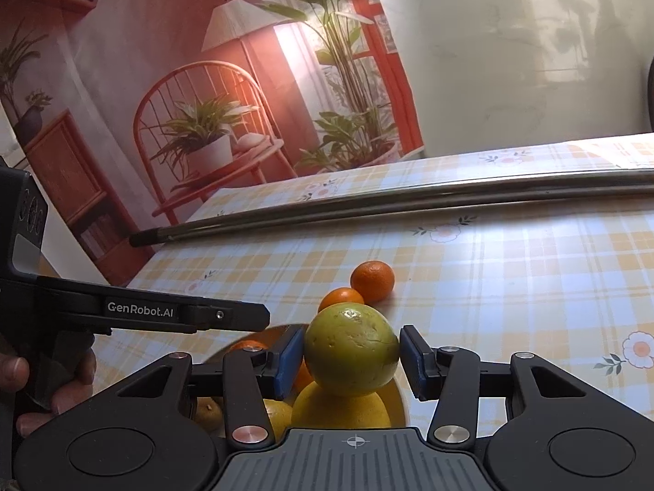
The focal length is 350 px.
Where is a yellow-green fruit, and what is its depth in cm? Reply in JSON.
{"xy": [350, 345], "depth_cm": 12.7}
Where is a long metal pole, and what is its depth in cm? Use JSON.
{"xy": [618, 181], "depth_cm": 26.3}
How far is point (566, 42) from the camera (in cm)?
93.1
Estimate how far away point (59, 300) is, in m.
0.108
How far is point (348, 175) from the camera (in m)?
0.532
